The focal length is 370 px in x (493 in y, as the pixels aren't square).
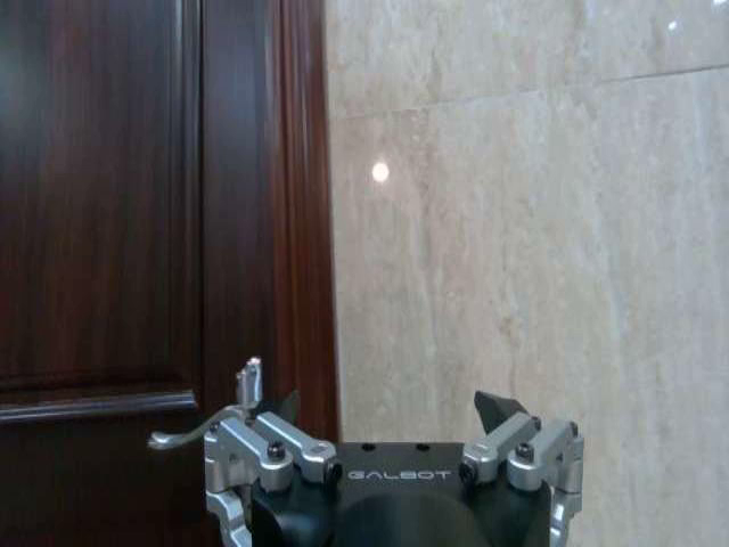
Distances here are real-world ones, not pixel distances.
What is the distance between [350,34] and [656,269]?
324mm

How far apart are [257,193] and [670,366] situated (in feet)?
1.46

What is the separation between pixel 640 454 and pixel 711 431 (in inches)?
2.26

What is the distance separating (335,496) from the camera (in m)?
0.12

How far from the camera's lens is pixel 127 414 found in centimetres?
44.7

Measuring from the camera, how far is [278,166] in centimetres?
34.2

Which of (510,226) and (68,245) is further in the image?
(68,245)

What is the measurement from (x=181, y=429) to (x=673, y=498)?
49.8 cm

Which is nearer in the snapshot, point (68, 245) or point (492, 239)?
point (492, 239)

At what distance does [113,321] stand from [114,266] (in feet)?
0.18

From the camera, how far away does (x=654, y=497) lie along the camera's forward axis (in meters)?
0.30

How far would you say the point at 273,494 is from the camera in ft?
0.38

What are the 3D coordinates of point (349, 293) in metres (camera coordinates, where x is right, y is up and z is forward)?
(-0.018, -0.009, 0.337)

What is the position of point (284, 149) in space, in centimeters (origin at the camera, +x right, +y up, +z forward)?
(-7.9, 9.2, 34.1)

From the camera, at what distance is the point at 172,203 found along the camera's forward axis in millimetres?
470

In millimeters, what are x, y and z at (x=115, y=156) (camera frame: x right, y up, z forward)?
(-339, 125, 484)

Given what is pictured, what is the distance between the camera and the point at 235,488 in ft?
0.49

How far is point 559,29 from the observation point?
34.0cm

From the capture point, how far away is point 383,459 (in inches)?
5.08

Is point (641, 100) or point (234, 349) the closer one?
point (641, 100)

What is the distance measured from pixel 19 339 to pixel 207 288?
263 mm
